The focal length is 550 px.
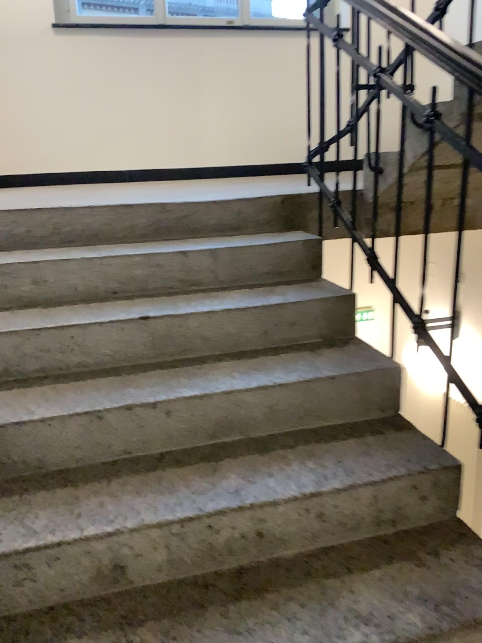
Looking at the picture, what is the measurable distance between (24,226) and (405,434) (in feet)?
5.15

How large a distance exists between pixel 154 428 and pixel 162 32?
3.50 m

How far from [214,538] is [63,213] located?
1.43 metres

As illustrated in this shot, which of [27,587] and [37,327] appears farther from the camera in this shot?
[37,327]

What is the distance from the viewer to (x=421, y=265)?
70.6 inches

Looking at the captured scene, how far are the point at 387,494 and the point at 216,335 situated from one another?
2.33ft

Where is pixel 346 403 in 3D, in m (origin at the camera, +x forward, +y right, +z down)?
(1.61, 0.31, 0.24)

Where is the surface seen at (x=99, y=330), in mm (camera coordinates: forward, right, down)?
(1694, -432, 27)

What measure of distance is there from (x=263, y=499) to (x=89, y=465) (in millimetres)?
477

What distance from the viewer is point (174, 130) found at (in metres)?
4.25

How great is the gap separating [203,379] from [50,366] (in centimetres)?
47

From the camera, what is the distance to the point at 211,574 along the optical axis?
1.26 meters

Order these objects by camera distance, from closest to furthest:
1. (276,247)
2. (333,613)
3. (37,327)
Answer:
(333,613) < (37,327) < (276,247)

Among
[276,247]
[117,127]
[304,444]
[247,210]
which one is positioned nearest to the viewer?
[304,444]

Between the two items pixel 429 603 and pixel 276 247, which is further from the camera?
pixel 276 247

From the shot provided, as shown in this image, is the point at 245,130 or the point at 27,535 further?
the point at 245,130

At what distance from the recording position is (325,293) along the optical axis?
74.0 inches

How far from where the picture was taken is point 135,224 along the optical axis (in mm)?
2179

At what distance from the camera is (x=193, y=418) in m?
1.50

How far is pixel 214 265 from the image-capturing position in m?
2.01

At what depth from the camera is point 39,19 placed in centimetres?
382

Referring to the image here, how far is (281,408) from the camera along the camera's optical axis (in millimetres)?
1569

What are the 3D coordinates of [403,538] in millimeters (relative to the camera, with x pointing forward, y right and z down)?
(1362, 396, 528)
